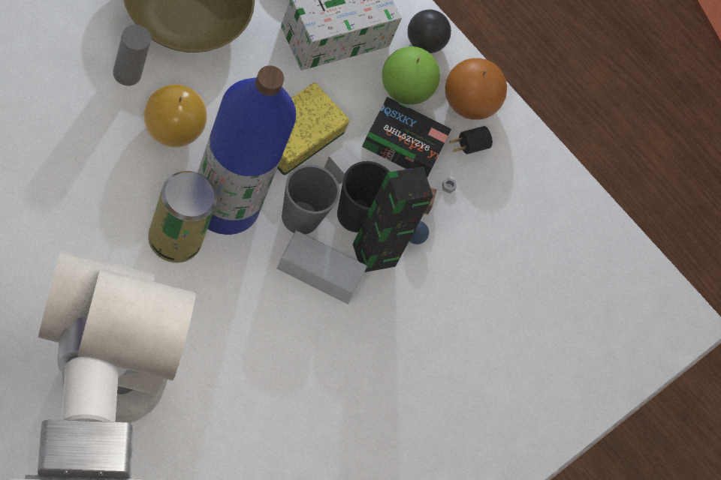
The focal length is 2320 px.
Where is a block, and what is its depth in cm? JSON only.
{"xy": [341, 162], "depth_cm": 288.7}
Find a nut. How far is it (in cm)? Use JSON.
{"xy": [450, 182], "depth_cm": 293.9}
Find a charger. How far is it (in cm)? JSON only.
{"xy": [474, 140], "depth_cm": 294.7}
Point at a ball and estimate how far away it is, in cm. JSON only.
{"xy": [420, 234], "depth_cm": 286.9}
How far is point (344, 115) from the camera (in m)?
2.91
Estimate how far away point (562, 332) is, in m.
2.88
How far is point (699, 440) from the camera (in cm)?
367.5
